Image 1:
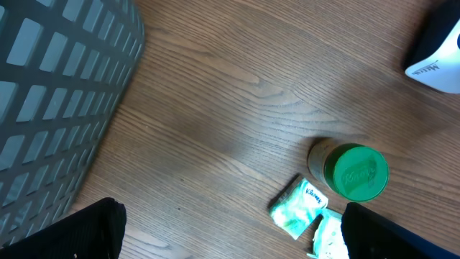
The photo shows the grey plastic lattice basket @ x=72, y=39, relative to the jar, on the left.
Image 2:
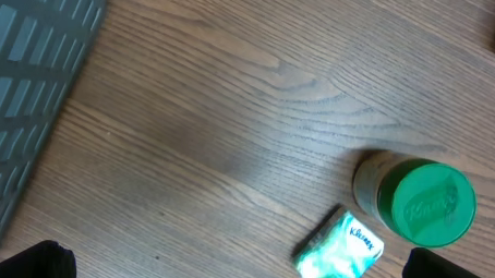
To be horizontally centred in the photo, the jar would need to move left.
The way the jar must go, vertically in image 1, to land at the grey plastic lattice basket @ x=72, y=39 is up.
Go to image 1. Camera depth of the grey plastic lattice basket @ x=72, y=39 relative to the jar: closer.
